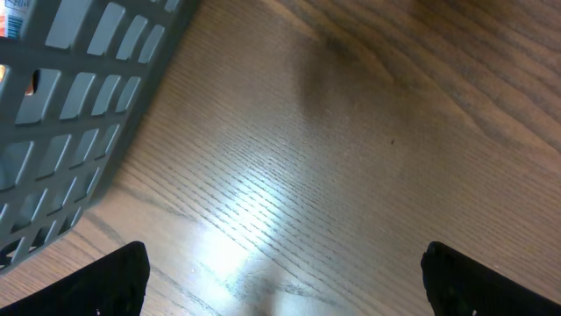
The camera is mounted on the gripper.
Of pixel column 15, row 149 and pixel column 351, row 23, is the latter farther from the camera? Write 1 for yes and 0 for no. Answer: 1
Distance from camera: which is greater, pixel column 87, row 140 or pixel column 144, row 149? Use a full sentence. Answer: From the camera's viewpoint, the farther of pixel column 87, row 140 and pixel column 144, row 149 is pixel column 144, row 149.
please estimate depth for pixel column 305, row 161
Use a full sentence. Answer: The estimated depth of pixel column 305, row 161 from the camera is 0.234 meters.
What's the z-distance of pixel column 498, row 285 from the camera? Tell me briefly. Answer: The depth of pixel column 498, row 285 is 0.064 meters.
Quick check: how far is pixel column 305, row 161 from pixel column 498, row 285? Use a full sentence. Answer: Pixel column 305, row 161 and pixel column 498, row 285 are 0.175 meters apart.
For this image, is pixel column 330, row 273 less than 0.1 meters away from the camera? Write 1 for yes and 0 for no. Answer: 0
